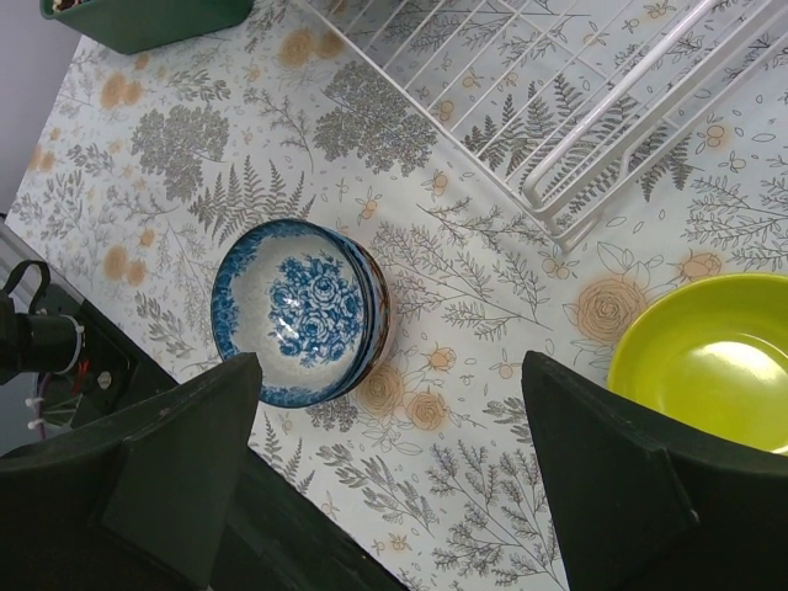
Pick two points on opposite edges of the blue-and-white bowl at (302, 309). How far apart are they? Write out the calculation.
Physical size ≈ 12.3 cm
Edges: (236, 241), (362, 379)
Size in pixels = sqrt((362 - 236)^2 + (379 - 241)^2) = 187 px
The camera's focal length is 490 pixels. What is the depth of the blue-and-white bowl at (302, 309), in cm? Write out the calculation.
Depth = focal length * physical size / size in pixels = 490 * 12.3 / 187 = 32.2 cm
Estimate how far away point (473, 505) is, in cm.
32.5
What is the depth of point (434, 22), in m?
0.389
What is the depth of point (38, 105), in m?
0.660
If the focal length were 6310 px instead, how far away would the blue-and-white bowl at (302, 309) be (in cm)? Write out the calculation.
Depth = focal length * physical size / size in pixels = 6310 * 12.3 / 187 = 415.0 cm
